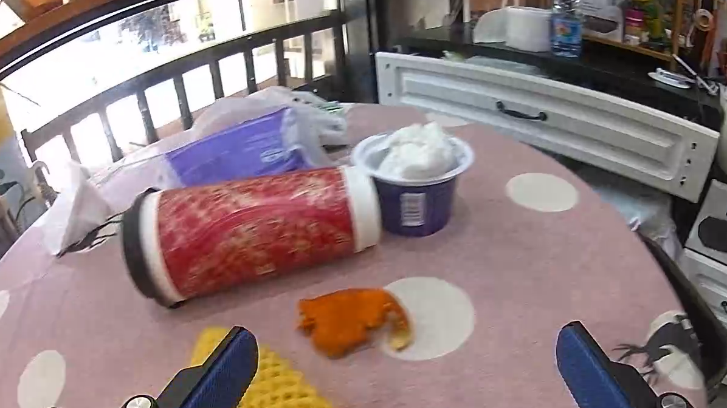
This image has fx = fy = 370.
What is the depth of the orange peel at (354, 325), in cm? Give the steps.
Real size: about 3.6 cm
Opposite edges: (349, 288), (357, 348)
Size in pixels = sqrt((357 - 349)^2 + (348 - 288)^2) = 61 px
Depth = focal length * real size / size in pixels = 370 * 3.6 / 61 = 21.8 cm
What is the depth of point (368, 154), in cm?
29.2
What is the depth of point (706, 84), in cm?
56.0
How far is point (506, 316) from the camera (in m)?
0.231
